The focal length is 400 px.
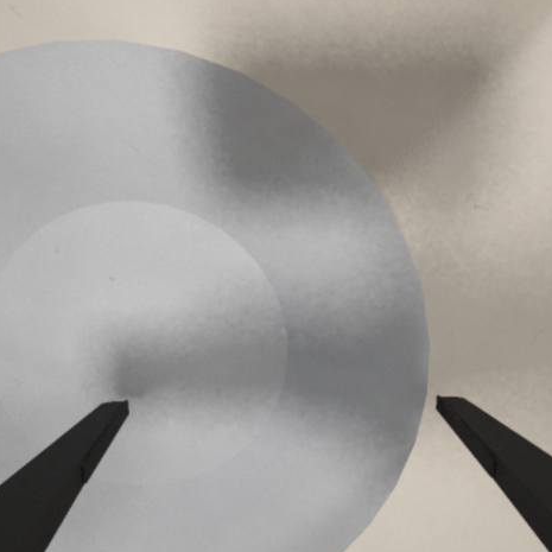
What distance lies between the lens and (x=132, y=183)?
100 mm

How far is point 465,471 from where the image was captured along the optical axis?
130mm

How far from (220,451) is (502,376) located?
0.09 meters

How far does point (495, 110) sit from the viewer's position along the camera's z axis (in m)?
0.11

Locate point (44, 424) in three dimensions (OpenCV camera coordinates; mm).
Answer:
(-67, 43, 115)

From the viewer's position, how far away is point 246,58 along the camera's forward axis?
0.10 m

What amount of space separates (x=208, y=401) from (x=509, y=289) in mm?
92

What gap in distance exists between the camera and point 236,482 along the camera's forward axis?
0.12 metres

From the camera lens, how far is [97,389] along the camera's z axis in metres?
0.11

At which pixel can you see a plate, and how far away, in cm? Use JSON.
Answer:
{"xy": [171, 308], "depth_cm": 11.0}

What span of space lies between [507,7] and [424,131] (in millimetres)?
35

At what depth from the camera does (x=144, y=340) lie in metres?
0.11

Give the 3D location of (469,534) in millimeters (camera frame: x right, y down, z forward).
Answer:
(62, 84, 135)

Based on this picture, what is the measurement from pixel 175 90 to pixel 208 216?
0.03 metres

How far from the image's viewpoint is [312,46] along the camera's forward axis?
10.2 cm
